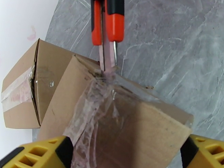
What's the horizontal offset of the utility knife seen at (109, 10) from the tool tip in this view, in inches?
Left 0.6 inches
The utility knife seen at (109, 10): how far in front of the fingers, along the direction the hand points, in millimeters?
48 millimeters
